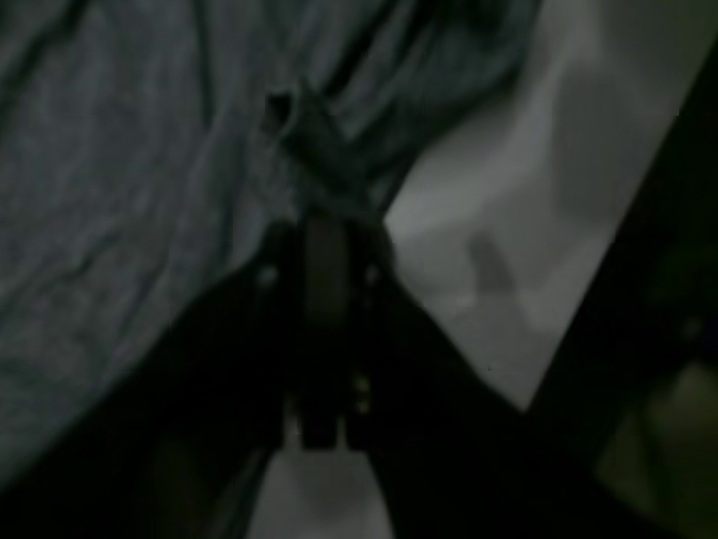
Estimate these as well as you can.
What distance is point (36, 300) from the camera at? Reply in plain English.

Estimated at 9.4 in.

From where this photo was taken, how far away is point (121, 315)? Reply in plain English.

Looks like 9.4 in.

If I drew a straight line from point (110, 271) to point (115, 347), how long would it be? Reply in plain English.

Around 1.4 in, point to point.

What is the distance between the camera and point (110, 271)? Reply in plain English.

Close to 9.4 in.

